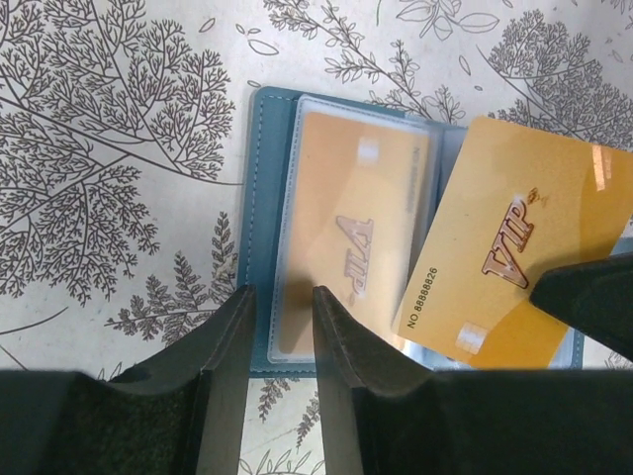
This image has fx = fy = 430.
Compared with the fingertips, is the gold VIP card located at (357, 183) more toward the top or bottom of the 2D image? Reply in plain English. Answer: The gold VIP card located at (357, 183) is nearer the top of the 2D image than the fingertips.
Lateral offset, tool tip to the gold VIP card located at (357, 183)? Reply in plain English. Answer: Roughly 2.7 centimetres right.
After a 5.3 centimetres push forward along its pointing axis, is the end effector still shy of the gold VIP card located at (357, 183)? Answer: No
